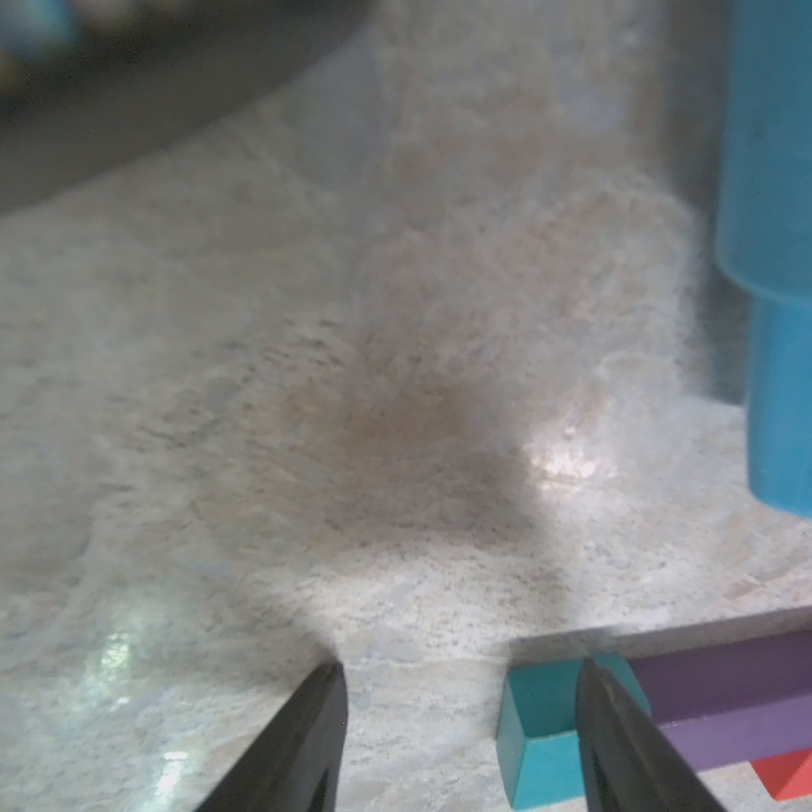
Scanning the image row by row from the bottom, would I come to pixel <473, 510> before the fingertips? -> No.
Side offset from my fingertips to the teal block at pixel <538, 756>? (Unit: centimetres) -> 1.6 cm right.
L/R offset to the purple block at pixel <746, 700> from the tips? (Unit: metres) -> 0.065 m right.
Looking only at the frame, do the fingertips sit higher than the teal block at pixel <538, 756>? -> Yes.
